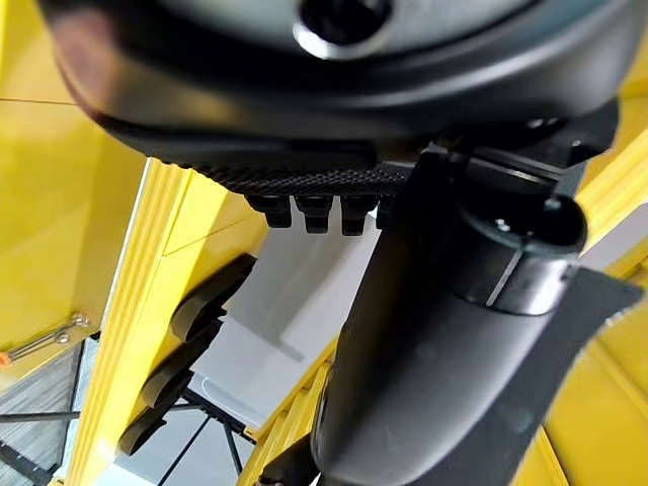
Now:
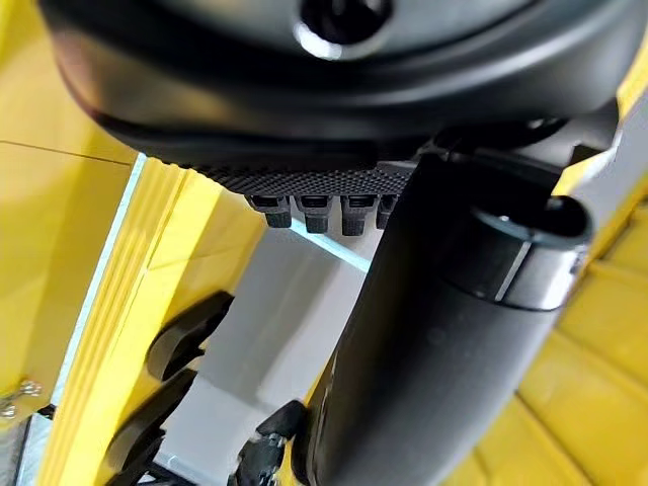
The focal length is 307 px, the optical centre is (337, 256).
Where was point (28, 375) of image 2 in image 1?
[77, 309]
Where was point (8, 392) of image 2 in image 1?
[61, 323]
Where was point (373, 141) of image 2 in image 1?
on the gripper
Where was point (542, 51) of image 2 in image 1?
on the gripper
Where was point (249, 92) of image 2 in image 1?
on the gripper
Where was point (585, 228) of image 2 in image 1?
on the gripper
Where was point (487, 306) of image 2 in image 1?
on the gripper
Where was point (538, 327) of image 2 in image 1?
on the gripper
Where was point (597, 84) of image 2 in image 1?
on the gripper
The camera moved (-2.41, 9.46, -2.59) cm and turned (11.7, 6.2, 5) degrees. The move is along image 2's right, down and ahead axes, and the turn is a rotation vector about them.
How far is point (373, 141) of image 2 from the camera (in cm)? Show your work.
Match in image 1: it moves with the camera, so can't triangulate
Depth by eye ≈ 6.1 cm
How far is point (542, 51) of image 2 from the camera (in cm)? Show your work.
Match in image 1: it moves with the camera, so can't triangulate
Depth by eye ≈ 4.4 cm
